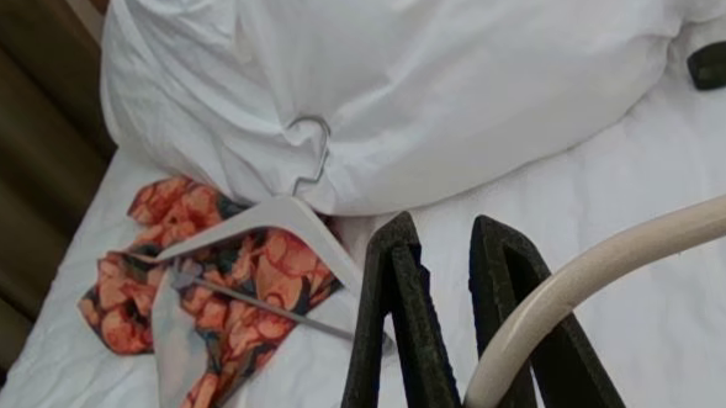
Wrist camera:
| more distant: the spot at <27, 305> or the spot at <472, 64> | spot at <27, 305> |
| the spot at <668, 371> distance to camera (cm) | 65.2 |
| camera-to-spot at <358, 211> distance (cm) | 92.1 |
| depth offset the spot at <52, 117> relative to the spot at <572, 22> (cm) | 115.6 |
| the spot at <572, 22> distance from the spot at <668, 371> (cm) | 36.6 |
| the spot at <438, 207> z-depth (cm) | 93.5 |
